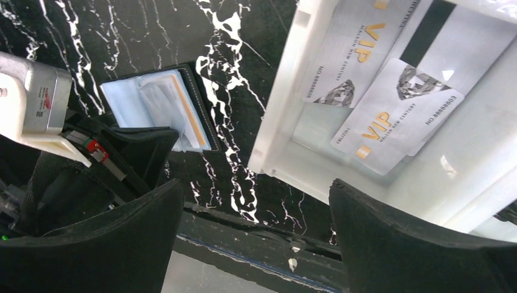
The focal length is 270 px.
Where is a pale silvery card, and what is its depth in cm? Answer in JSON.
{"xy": [408, 102], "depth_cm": 18.7}
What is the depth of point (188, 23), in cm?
24.3
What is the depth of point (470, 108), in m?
0.163
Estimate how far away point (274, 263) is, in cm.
38.9
